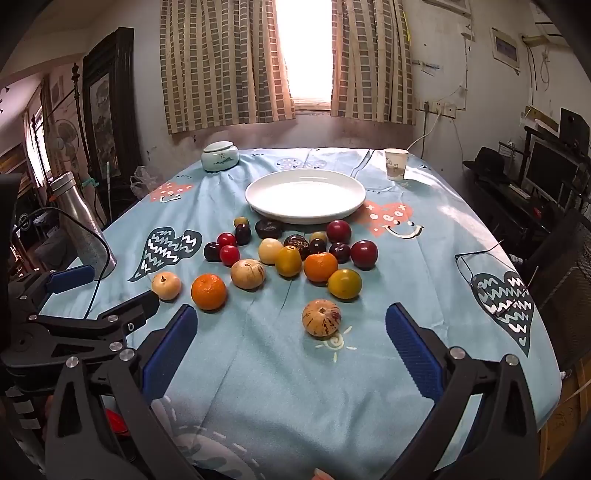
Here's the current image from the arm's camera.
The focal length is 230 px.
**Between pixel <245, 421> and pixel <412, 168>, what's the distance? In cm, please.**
76.1 centimeters

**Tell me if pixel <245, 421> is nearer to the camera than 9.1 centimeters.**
No

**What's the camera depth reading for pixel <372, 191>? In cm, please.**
52.5 centimeters

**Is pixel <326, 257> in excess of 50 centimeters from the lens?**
No

